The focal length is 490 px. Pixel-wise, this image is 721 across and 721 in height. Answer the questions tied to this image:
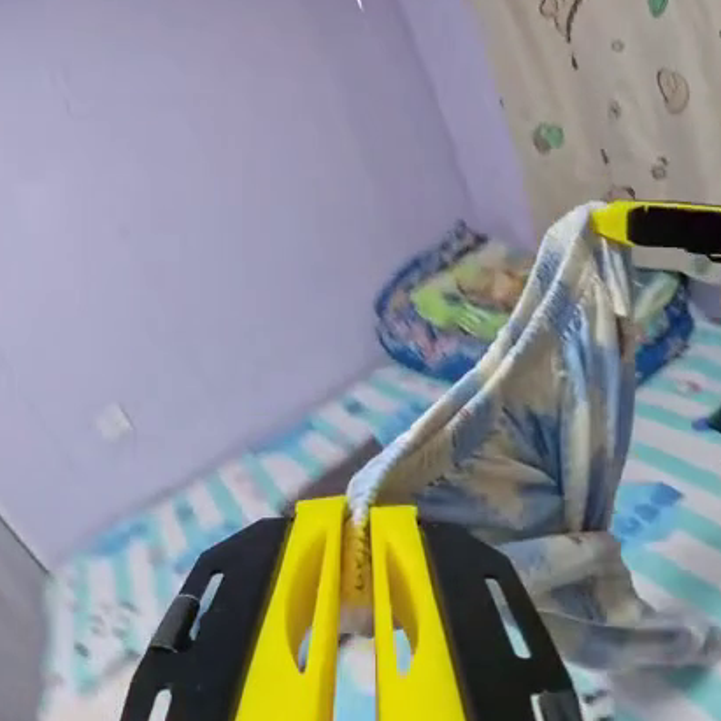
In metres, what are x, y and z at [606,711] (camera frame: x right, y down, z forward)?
(0.468, 0.615, 0.675)

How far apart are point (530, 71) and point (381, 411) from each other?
5.258 feet

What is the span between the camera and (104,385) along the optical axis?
1.997m

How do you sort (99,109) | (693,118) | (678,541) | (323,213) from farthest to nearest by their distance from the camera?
(323,213)
(99,109)
(693,118)
(678,541)

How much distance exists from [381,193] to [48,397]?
5.952 feet

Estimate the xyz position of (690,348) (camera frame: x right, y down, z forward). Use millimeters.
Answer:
(1275, -119, 1696)

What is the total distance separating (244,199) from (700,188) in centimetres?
180.3

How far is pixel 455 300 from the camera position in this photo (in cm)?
221.8

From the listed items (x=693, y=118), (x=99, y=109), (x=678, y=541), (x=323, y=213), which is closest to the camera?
(x=678, y=541)

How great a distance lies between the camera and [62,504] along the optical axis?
77.10 inches

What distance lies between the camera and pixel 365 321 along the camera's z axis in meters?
2.535

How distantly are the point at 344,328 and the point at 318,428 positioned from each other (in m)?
0.553

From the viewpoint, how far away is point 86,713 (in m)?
0.930

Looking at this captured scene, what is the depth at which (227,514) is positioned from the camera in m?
1.825

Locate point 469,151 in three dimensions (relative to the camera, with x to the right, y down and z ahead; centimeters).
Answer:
(55.4, -112.0, 251.6)

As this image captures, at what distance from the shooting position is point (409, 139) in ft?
8.185

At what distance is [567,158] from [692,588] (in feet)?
5.713

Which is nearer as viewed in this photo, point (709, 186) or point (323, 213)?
point (709, 186)

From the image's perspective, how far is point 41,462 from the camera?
6.229ft

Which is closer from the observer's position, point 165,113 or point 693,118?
point 693,118

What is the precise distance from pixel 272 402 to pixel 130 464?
733 millimetres

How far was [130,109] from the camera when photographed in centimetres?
187.6

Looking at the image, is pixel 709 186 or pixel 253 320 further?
pixel 253 320
